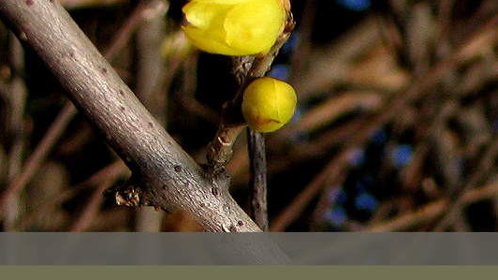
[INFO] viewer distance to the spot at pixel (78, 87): 17 cm
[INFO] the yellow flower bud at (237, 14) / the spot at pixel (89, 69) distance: 3 cm
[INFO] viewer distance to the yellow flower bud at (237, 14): 15 cm
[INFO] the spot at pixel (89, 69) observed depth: 17 cm
